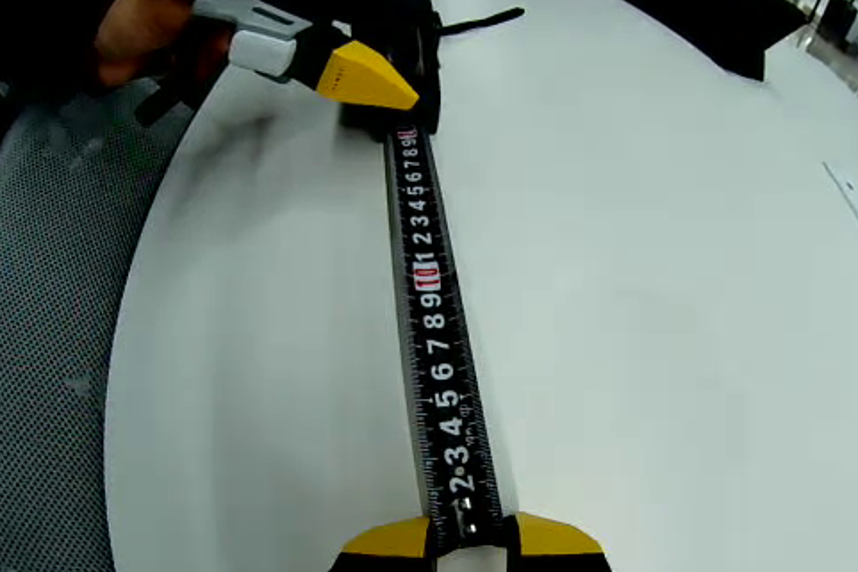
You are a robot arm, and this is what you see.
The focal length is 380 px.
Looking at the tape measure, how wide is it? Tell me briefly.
21 millimetres wide.

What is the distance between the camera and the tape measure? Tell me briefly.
It's roughly 117 millimetres from the lens.

